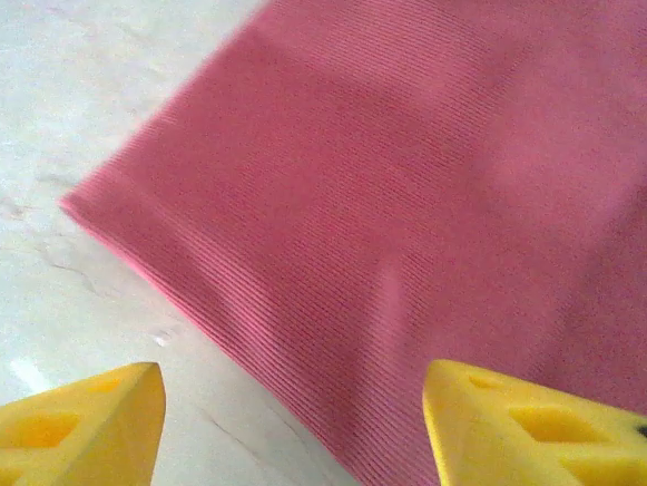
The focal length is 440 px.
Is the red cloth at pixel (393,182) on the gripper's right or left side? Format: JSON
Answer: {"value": "right"}
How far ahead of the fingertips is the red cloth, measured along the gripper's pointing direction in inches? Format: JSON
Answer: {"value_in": 3.6}
